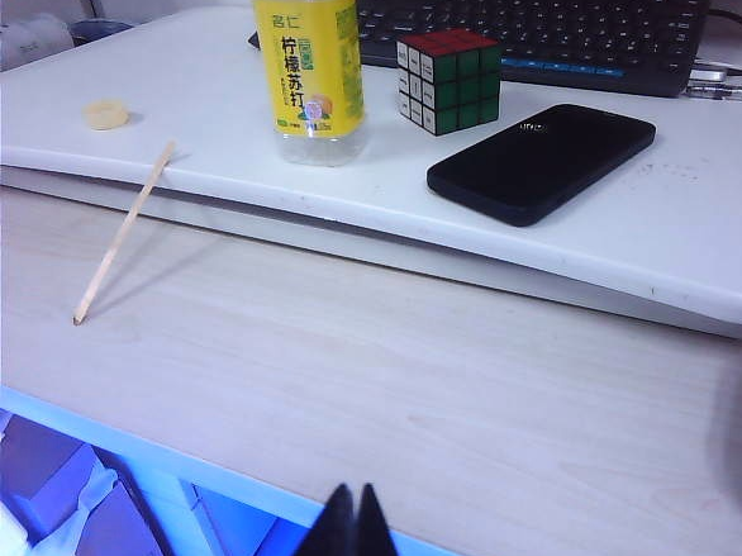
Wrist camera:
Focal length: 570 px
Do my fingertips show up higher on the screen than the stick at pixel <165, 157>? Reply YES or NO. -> NO
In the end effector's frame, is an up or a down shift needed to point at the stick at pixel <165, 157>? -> down
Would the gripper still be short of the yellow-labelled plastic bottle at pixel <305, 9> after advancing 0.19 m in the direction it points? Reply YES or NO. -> YES
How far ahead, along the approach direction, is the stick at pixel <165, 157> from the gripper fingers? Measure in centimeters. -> 32.5 cm
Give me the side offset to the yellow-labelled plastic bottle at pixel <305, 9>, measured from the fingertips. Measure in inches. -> 2.3 in left
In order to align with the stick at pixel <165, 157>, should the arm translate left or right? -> left
